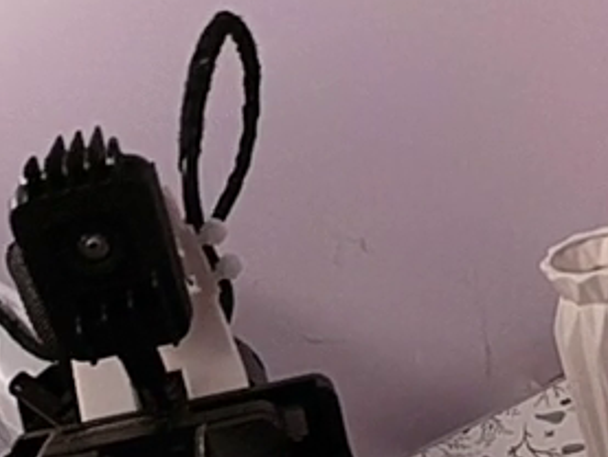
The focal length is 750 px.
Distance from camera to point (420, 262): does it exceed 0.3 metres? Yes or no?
yes
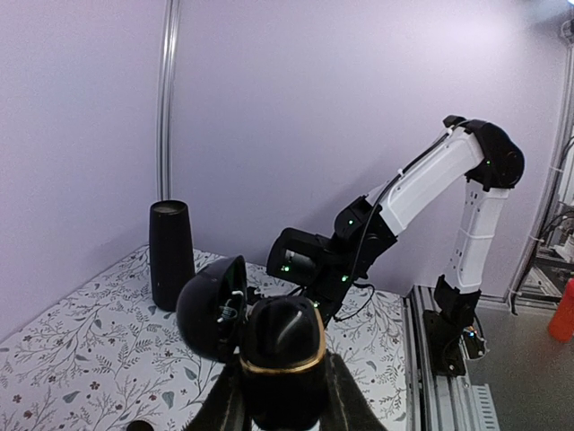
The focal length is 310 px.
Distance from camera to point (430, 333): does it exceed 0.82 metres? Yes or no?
no
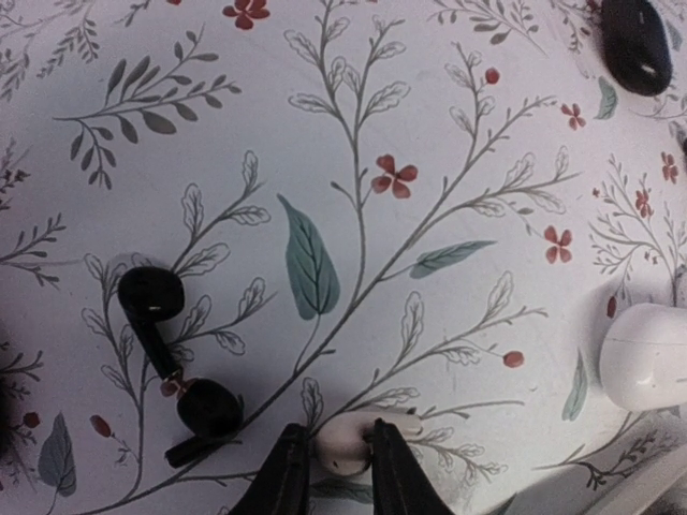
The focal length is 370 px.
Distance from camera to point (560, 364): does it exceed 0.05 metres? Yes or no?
yes
